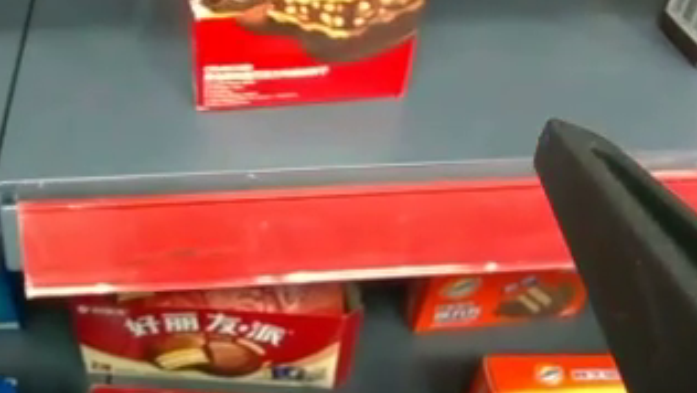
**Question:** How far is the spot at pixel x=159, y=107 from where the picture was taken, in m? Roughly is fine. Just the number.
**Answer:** 0.31

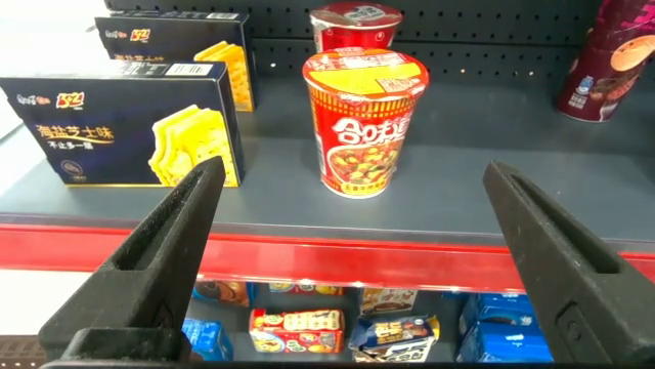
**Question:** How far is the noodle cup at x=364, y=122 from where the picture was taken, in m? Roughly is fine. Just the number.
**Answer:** 0.23

